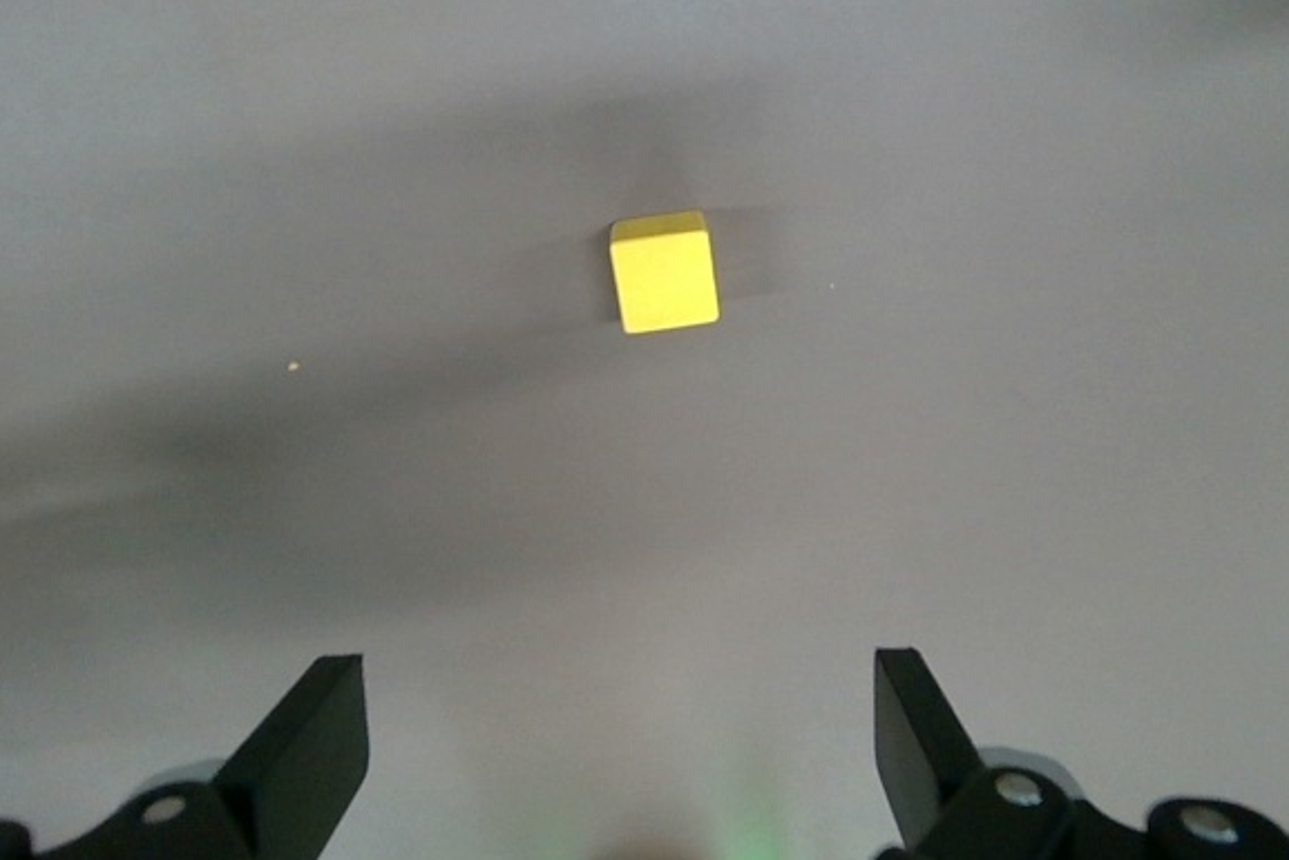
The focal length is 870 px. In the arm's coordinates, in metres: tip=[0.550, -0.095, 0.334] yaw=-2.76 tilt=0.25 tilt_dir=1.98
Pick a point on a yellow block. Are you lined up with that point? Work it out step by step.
Yellow block: at (666, 271)
Spot straight below the gripper: (645, 265)
Gap right in the picture ≈ 0.011 m
Gap up in the picture ≈ -0.003 m
Picture right, in the arm's axes = (cos(yaw), sin(yaw)) = (cos(-2.76), sin(-2.76)) = (-0.928, -0.372)
Picture up, in the arm's axes = (-sin(yaw), cos(yaw)) = (0.372, -0.928)
Move = gap right × picture right + gap up × picture up = 0.011 × (-0.928, -0.372) + (-0.003) × (0.372, -0.928) = (-0.011, -0.001) m
New position = tip + move = (0.550, -0.095) + (-0.011, -0.001) = (0.539, -0.096) m
Distance to move = √((-0.011)² + (-0.001)²) = 0.011 m
Lined up (within 0.02 m)? 0.011 < 0.02, so yes
